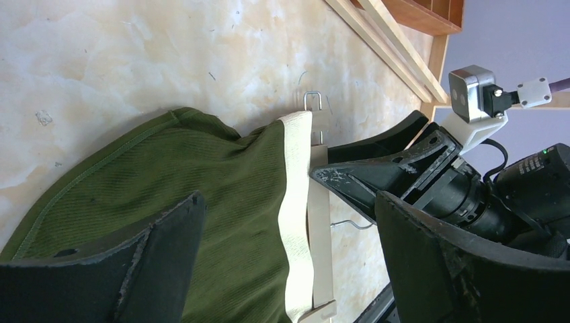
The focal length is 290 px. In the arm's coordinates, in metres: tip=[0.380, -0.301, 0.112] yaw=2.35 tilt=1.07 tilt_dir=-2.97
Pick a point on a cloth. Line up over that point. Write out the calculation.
Cloth: at (183, 154)
Spot straight below the gripper: (200, 181)
Gap right in the image ~ -0.014 m
Gap up in the image ~ 0.020 m
Image right, in the arm's axes = (cos(yaw), sin(yaw)) = (cos(2.35), sin(2.35)) = (-0.703, 0.711)
Image up, in the arm's axes = (-sin(yaw), cos(yaw)) = (-0.711, -0.703)
Move = gap right * image right + gap up * image up = -0.014 * (-0.703, 0.711) + 0.020 * (-0.711, -0.703) = (-0.004, -0.024) m
Target = tip + move = (0.380, -0.301) + (-0.004, -0.024) = (0.376, -0.325) m
Distance to move = sqrt((-0.004)**2 + (-0.024)**2) = 0.024 m
Lined up to begin with (within 0.02 m)? 0.024 >= 0.02, so no
